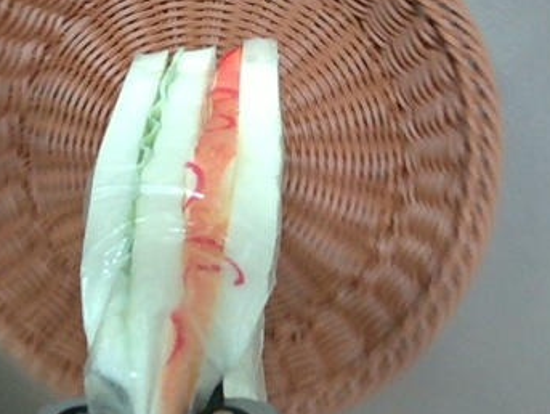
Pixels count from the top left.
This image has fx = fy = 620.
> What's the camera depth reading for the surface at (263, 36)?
32.8 cm.
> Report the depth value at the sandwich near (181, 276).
14.1 cm.
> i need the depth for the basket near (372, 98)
33.9 cm.
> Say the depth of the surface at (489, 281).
36.9 cm.
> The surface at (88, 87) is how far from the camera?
34.1 cm.
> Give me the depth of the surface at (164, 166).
16.0 cm.
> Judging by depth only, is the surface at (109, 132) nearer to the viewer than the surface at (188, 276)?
No.
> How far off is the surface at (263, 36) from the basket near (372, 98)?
6.8 cm.
